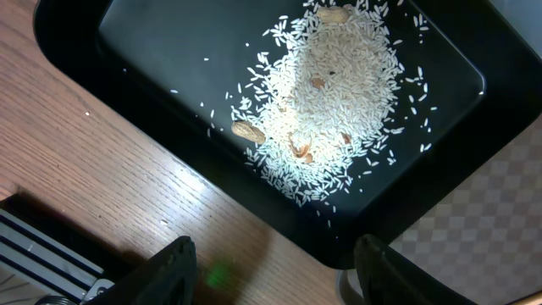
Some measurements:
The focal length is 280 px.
Input: By how much, and which way, is the black tray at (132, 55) off to the side of the gripper (centimeters)?
Output: 10.4 left
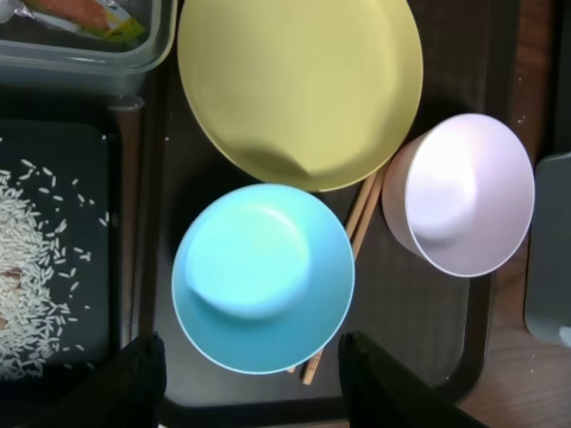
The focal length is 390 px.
Input: By how much, and which way, is the black tray at (419, 309) off to the side of the gripper (centimeters)?
Output: 14.5 right
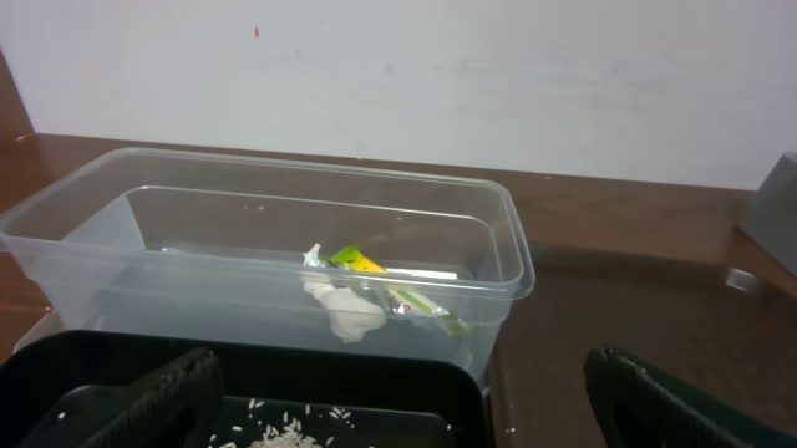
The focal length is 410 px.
Input: By how much, and which way, is the black tray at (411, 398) off to the side of the gripper (centimeters)?
Output: 0.7 right
